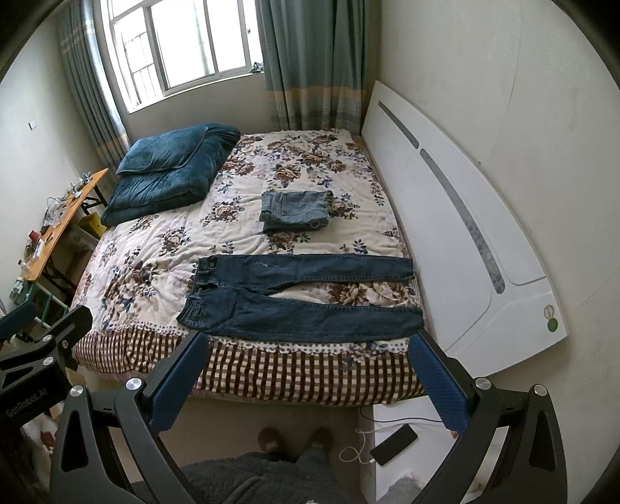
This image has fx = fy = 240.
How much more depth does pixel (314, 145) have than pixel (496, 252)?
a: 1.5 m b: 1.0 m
b

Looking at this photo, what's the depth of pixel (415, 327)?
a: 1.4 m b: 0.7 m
b

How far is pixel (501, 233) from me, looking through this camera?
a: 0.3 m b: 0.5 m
b

